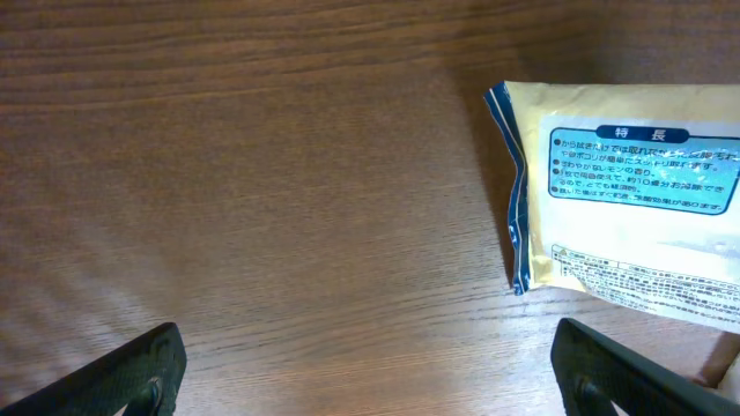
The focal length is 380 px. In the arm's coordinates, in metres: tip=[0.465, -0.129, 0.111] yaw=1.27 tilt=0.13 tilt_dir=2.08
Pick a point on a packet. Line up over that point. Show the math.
Packet: at (626, 149)
Spot straight below the gripper: (351, 193)
Offset right in the picture ~ 0.111 m
Offset up in the picture ~ 0.034 m
Picture right, in the arm's axes = (cos(yaw), sin(yaw)) = (cos(1.27), sin(1.27)) = (0.296, 0.955)
Picture up, in the arm's axes = (-sin(yaw), cos(yaw)) = (-0.955, 0.296)
Move = offset right * picture right + offset up * picture up = 0.111 * (0.296, 0.955) + 0.034 * (-0.955, 0.296) = (0.000, 0.116) m
New position = tip + move = (0.465, -0.129) + (0.000, 0.116) = (0.465, -0.013) m
Length of the move = sqrt(0.000**2 + 0.116**2) = 0.116 m
Lined up before moving (within 0.02 m)? 0.116 >= 0.02, so no
